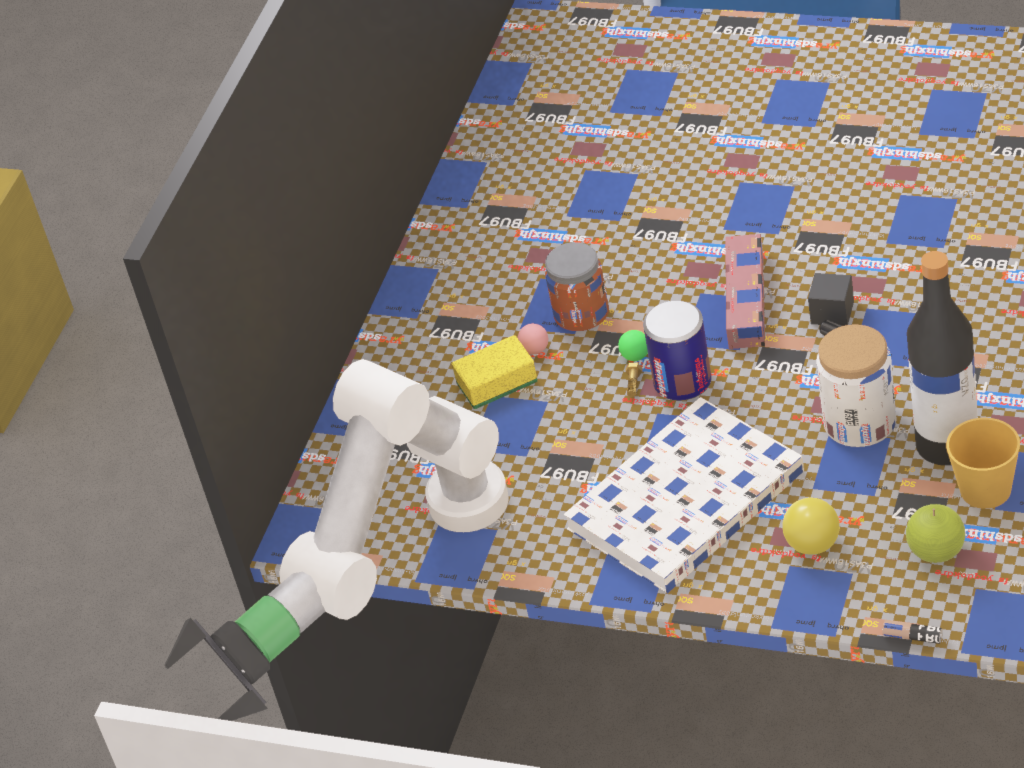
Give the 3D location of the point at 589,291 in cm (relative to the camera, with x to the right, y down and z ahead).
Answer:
(9.9, -11.8, 351.9)

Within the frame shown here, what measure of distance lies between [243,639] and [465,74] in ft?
3.766

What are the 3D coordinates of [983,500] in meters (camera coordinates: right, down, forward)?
(0.553, 0.137, 3.232)

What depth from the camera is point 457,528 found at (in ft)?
10.969

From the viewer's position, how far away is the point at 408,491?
11.203 ft

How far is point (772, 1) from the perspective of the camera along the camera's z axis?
4567mm

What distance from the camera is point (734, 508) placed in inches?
128.82

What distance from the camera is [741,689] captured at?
4.145 meters

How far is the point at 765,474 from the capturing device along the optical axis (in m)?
3.303

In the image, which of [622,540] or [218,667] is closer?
[622,540]

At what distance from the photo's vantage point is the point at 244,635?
120.71 inches

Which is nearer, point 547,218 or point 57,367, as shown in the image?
point 547,218

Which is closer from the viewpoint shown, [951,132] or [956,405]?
[956,405]

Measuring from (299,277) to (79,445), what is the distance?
56.22 inches

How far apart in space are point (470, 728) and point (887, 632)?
3.887 feet

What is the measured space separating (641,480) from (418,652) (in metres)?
0.762

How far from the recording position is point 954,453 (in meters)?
3.240
